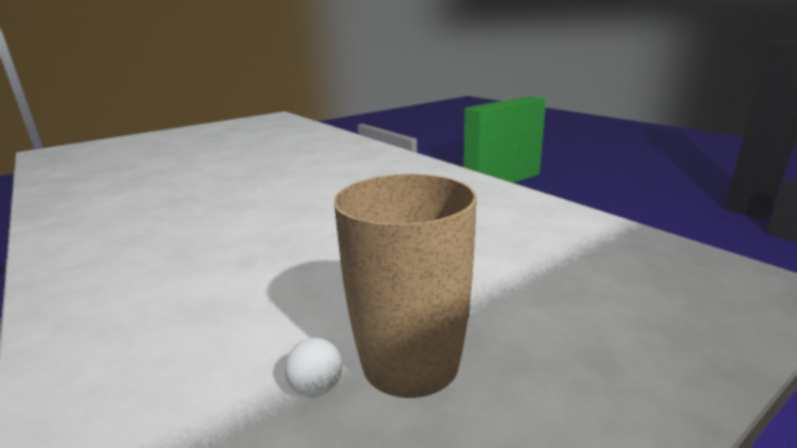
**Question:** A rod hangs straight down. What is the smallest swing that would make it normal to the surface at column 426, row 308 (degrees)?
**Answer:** 88

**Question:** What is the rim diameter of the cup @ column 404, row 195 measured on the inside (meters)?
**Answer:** 0.09

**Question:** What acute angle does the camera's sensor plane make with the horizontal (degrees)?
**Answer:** 66

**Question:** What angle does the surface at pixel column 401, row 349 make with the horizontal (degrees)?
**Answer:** 85

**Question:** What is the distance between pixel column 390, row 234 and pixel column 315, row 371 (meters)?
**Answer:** 0.11

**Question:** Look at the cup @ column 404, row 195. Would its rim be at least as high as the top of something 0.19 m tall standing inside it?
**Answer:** Nope

